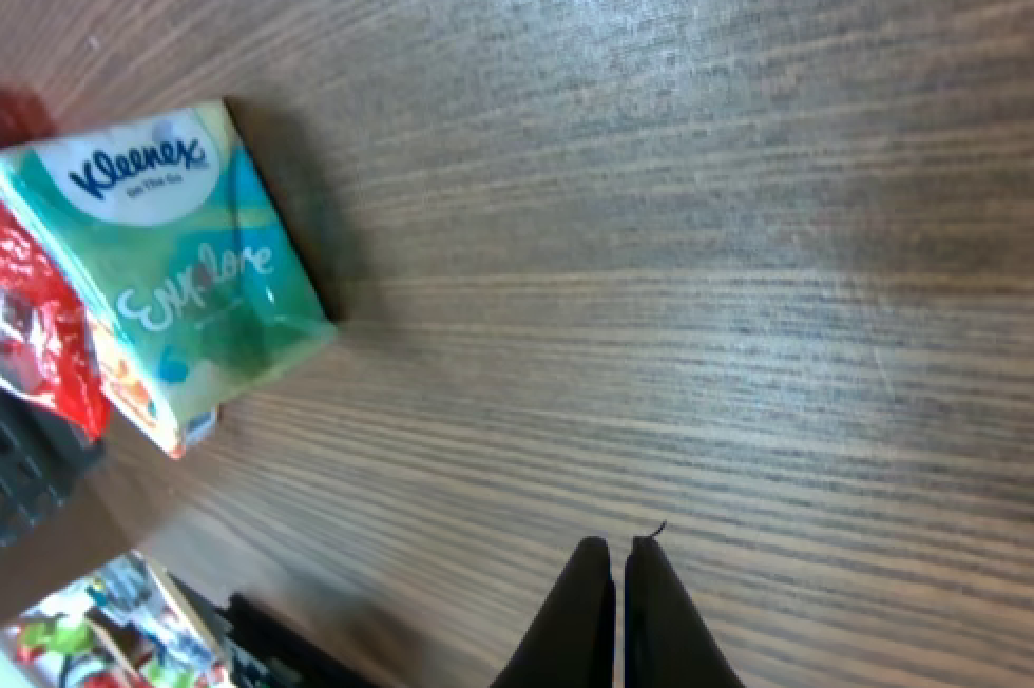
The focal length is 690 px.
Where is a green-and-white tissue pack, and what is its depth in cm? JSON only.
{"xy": [140, 199], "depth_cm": 16.5}
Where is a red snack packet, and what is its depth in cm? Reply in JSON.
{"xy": [17, 311], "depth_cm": 31.6}
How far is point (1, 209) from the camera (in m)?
0.28
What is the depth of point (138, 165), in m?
0.17
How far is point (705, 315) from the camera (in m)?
0.12
